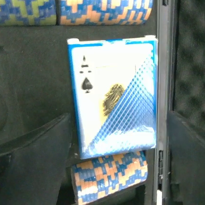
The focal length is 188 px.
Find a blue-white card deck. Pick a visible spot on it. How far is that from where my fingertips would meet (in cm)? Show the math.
Where the fingertips would meet: at (119, 116), depth ≈ 14.9 cm
Blue-white card deck: at (116, 100), depth ≈ 15.4 cm
Forward = object depth - fingertip depth = 15.4 - 14.9 = 0.5 cm
Right of the fingertips ≈ -0.3 cm
Down from the fingertips ≈ -1.2 cm
Straight-line distance = sqrt(forward^2 + right^2 + down^2) = sqrt(0.5^2 + (-0.3)^2 + (-1.2)^2) = 1.3 cm
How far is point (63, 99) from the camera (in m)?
0.145
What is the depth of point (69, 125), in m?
0.137
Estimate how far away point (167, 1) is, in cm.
16.0
